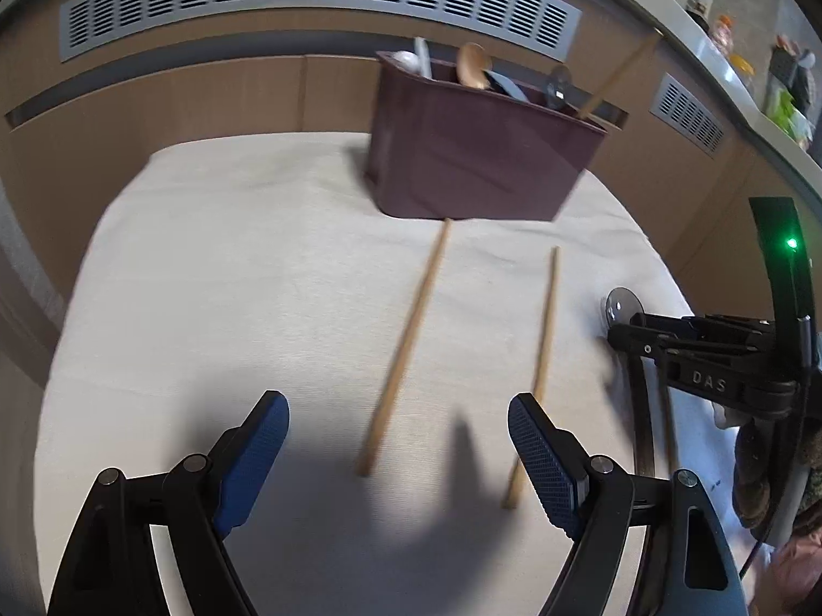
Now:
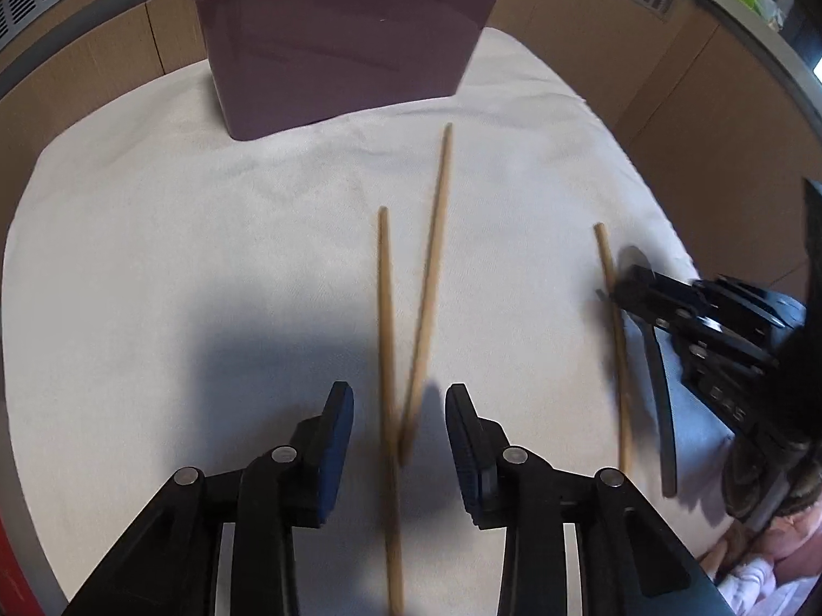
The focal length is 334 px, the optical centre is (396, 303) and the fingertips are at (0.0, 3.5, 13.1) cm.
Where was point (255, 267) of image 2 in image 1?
[404, 324]
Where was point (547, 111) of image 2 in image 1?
[622, 244]
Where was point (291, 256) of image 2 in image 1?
[438, 324]
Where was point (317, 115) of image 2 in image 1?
[452, 214]
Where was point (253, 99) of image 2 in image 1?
[413, 183]
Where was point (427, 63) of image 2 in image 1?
[539, 191]
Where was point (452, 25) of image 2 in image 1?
[566, 162]
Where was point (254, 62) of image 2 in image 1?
[422, 151]
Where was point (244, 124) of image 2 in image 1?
[397, 202]
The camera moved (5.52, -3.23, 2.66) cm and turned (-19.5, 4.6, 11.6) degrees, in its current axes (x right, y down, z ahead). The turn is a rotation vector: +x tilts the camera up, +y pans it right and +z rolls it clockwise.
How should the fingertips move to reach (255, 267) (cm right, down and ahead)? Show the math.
In image 1: (404, 324)
Lens distortion: too large to triangulate
Estimated depth ≈ 15.1 cm
Right of the camera ≈ -6.8 cm
Down from the camera ≈ -1.7 cm
From the fingertips = (right, down, depth) - fingertips = (-6.8, -1.7, 15.1) - (0.0, 3.5, 13.1) = (-6.8, -5.2, 2.0) cm
Would closing now pinch that exact spot? no
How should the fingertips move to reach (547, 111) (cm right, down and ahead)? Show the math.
In image 1: (622, 244)
Lens distortion: too large to triangulate
Estimated depth ≈ 22.8 cm
Right of the camera ≈ 12.8 cm
Down from the camera ≈ -16.3 cm
From the fingertips = (right, down, depth) - fingertips = (12.8, -16.3, 22.8) - (0.0, 3.5, 13.1) = (12.8, -19.8, 9.7) cm
Would closing now pinch that exact spot? no
